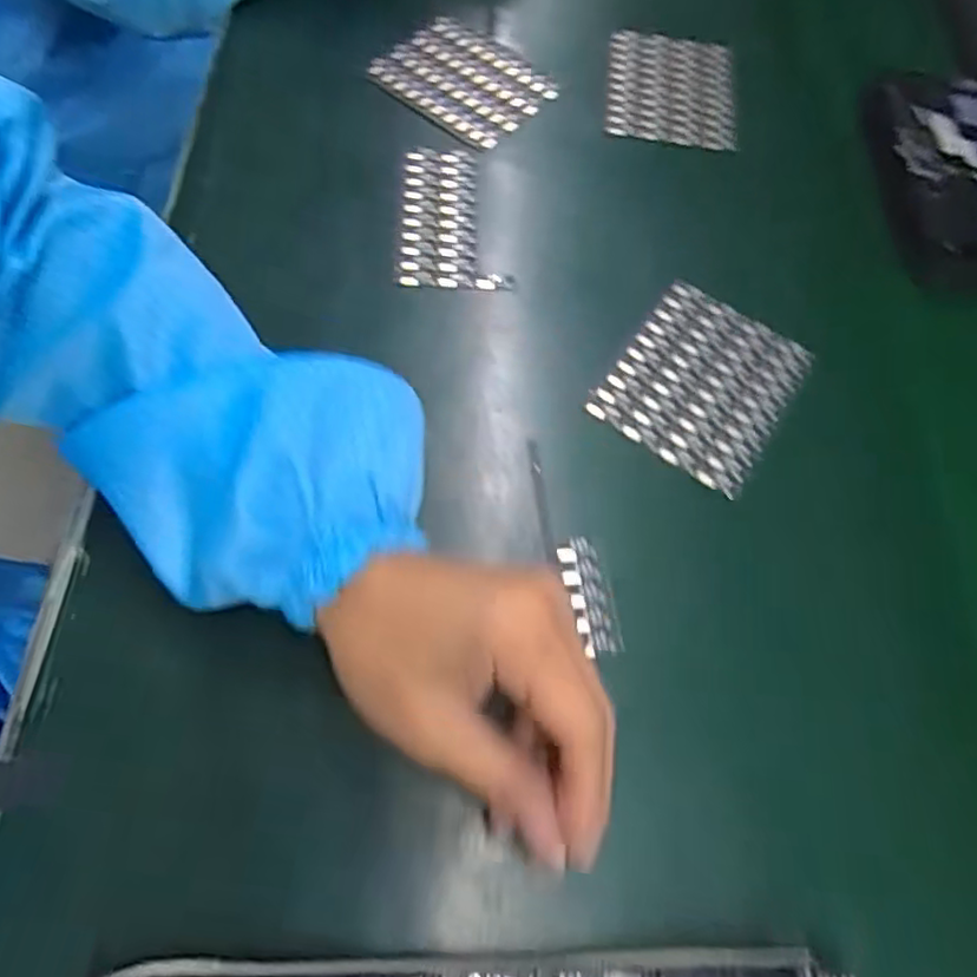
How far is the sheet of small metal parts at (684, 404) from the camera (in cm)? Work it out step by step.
Endpoints: (628, 343), (777, 429)
Actual span ≈ 8.5 cm
Apparent span = √((777 − 628)² + (429 − 343)²) = 172 px
Focal length ≈ 750 px
Depth = focal length × actual span ÷ apparent span = 750 × 8.5 ÷ 172 = 37.1 cm
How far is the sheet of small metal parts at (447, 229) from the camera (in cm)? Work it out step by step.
Endpoints: (454, 150), (454, 291)
Actual span ≈ 7.8 cm
Apparent span = 291 − 150 = 141 px
Depth = focal length × actual span ÷ apparent span = 750 × 7.8 ÷ 141 = 41.5 cm
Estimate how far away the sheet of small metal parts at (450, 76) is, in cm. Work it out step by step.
Endpoints: (397, 42), (524, 124)
Actual span ≈ 9.6 cm
Apparent span = √((524 − 397)² + (124 − 42)²) = 151 px
Depth = focal length × actual span ÷ apparent span = 750 × 9.6 ÷ 151 = 47.7 cm
